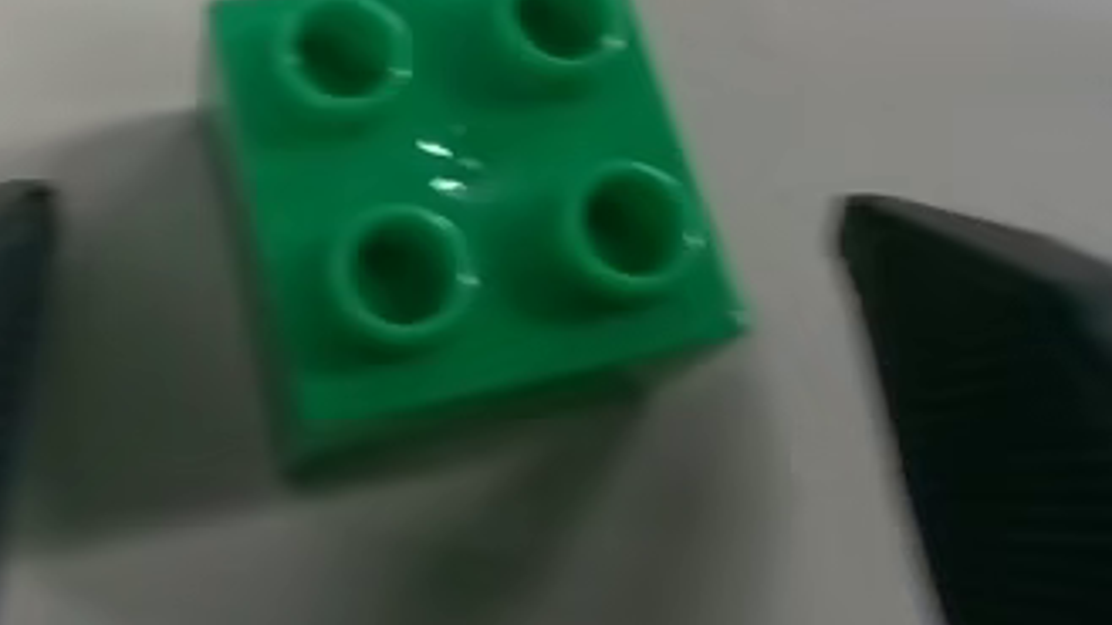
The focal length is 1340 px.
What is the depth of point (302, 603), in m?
0.10
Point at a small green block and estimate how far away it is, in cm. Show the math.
Location: (468, 190)
Endpoints: (248, 239), (680, 145)
Size in pixels = √((680 - 248)² + (239 - 145)²) = 442 px
Physical size ≈ 3.2 cm
Depth = focal length × physical size / size in pixels = 1340 × 3.2 / 442 = 9.7 cm
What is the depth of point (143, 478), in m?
0.10
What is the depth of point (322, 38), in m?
0.10
